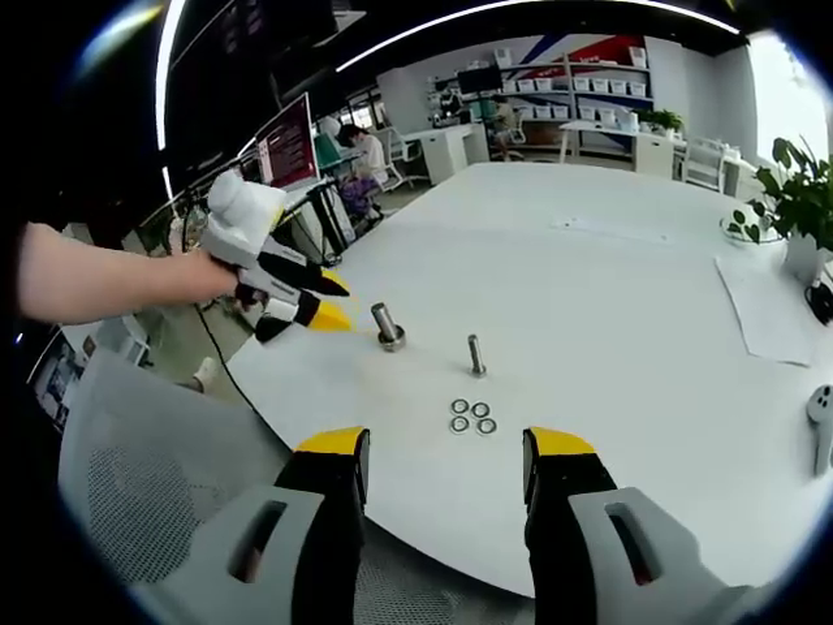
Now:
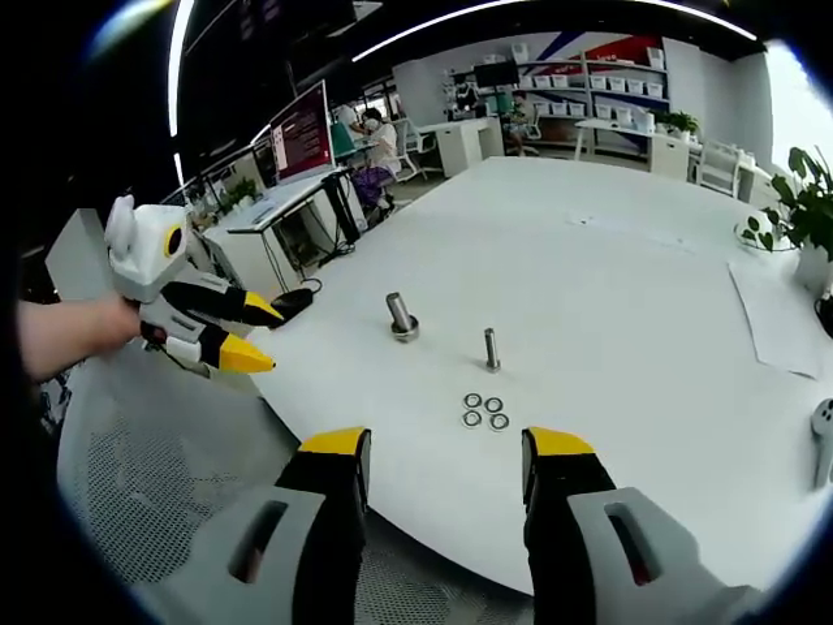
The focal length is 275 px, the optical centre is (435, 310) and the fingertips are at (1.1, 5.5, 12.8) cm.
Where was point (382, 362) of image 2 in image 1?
[369, 372]
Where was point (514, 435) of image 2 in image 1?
[503, 439]
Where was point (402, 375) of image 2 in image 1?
[390, 384]
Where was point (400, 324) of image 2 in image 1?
[386, 334]
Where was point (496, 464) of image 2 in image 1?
[488, 469]
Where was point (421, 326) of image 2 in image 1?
[406, 335]
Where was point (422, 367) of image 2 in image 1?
[409, 376]
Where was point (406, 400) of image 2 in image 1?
[395, 408]
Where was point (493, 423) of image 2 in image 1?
[481, 428]
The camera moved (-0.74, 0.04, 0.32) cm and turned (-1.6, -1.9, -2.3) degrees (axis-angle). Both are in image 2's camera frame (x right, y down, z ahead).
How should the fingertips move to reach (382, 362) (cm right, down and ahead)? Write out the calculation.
Same point in image 1: (369, 372)
Lens distortion: small
With the camera's turn undone = (369, 372) rotated by (1.6, 1.9, 2.3) degrees = (377, 361)
Parallax in x = 377 - 382 = -5 px, too small to triangulate
Depth by eye ≈ 34.0 cm
Right of the camera ≈ -6.8 cm
Down from the camera ≈ 6.6 cm
Offset = (right, down, depth) - fingertips = (-6.8, 6.6, 34.0) - (1.1, 5.5, 12.8) = (-7.9, 1.1, 21.2) cm
Between the fingers? no
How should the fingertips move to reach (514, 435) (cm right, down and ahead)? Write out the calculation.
Same point in image 1: (503, 439)
Lens distortion: small
With the camera's turn undone = (503, 439) rotated by (1.6, 1.9, 2.3) degrees = (507, 434)
Parallax in x = 507 - 514 = -7 px, too small to triangulate
Depth by eye ≈ 23.2 cm
Right of the camera ≈ 7.4 cm
Down from the camera ≈ 11.8 cm
Offset = (right, down, depth) - fingertips = (7.4, 11.8, 23.2) - (1.1, 5.5, 12.8) = (6.3, 6.3, 10.4) cm
Between the fingers? no
